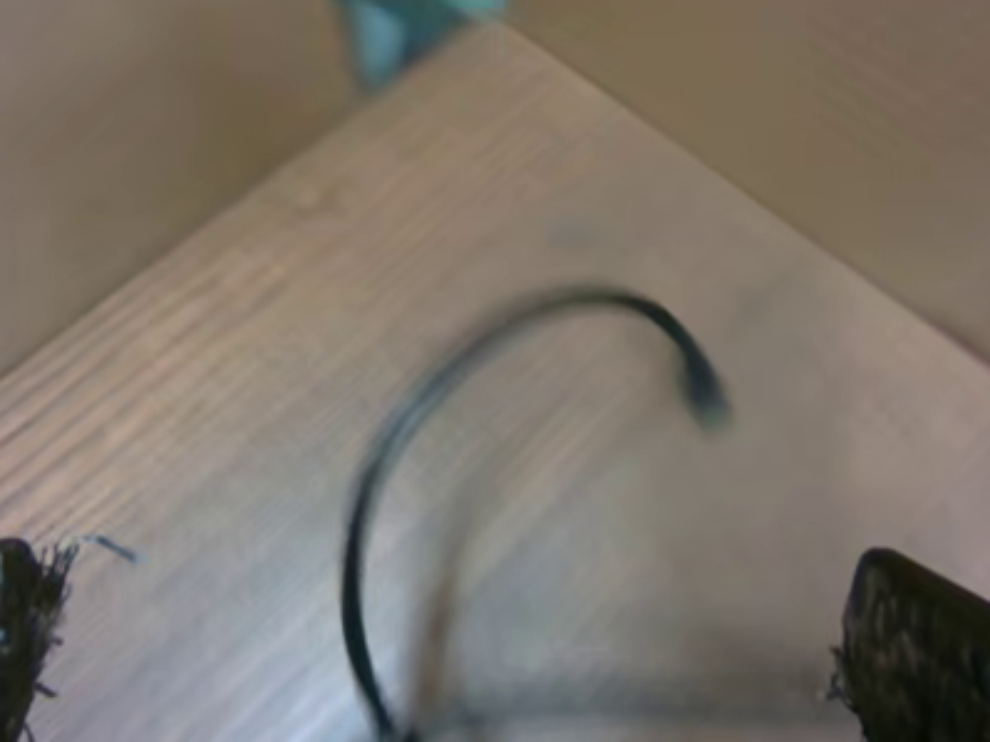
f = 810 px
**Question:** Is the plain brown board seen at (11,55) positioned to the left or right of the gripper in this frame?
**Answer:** left

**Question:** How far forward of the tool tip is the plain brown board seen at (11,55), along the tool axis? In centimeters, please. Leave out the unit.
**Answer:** 16.0

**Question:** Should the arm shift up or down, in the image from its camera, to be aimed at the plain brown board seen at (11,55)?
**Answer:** up

